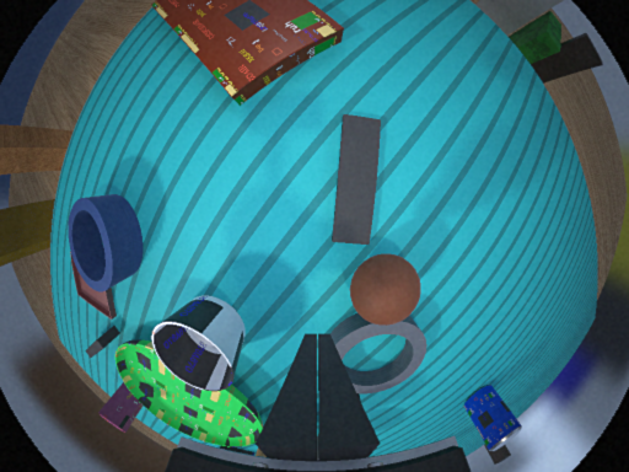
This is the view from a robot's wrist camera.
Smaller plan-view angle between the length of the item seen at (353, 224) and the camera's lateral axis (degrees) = 85
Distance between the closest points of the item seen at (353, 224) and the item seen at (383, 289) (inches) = 0.4
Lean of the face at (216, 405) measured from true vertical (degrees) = 90
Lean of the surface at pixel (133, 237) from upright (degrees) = 0
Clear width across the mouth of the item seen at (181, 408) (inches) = 9.5
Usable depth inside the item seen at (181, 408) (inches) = 1.2
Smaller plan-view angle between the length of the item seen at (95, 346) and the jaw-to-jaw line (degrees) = 30
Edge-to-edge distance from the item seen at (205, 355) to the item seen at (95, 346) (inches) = 6.2
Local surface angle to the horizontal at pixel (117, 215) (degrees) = 90
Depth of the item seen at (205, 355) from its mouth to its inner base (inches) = 2.2
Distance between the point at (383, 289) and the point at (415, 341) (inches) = 3.8
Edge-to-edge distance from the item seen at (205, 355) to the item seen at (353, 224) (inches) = 4.6
